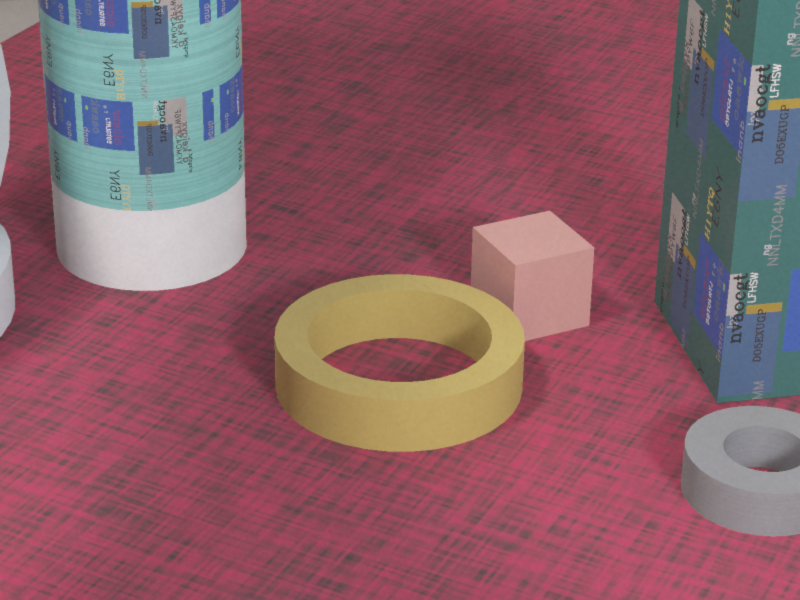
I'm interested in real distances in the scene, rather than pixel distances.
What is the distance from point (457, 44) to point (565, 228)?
0.31 m

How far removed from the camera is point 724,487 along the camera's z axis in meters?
0.78

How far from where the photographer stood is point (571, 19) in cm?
123.8

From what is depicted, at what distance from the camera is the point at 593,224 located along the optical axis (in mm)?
1007

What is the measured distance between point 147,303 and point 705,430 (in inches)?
10.39

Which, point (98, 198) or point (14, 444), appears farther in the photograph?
point (98, 198)

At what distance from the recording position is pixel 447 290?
2.946 ft

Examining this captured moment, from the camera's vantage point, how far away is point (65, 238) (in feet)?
3.12

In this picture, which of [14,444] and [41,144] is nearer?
[14,444]

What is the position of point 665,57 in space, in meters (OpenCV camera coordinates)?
(0.150, -0.137, 1.189)

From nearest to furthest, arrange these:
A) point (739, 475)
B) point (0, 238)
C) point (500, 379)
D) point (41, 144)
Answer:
point (739, 475)
point (500, 379)
point (0, 238)
point (41, 144)

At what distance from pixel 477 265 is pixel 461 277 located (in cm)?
3.8

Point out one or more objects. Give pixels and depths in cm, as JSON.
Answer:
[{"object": "cube", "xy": [535, 271], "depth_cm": 89.4}]

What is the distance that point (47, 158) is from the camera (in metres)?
1.06

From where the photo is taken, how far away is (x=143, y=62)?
890mm

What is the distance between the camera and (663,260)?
3.023ft

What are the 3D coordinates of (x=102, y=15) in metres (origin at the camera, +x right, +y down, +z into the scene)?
(-0.124, -0.119, 0.881)

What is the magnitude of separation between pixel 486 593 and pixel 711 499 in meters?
0.10
